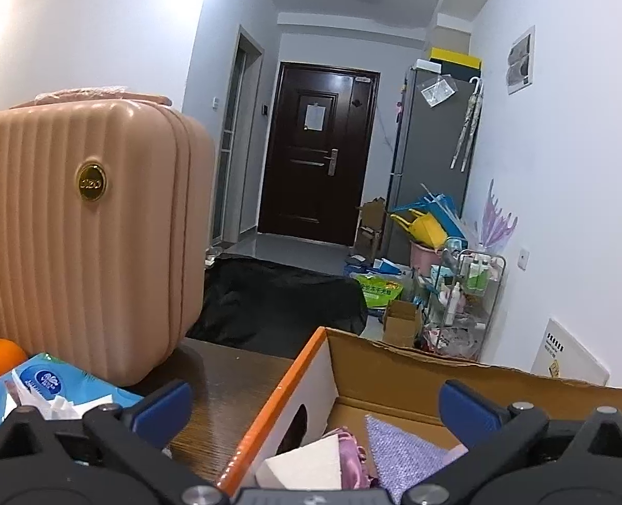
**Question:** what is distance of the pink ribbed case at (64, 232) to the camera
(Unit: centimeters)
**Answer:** 25 centimetres

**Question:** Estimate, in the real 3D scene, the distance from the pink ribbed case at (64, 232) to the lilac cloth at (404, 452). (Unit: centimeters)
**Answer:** 28 centimetres

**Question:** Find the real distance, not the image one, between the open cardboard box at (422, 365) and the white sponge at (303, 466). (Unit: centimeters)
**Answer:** 18 centimetres

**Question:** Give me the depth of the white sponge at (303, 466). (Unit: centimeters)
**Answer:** 16 centimetres

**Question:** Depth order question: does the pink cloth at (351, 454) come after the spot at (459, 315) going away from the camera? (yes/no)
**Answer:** no

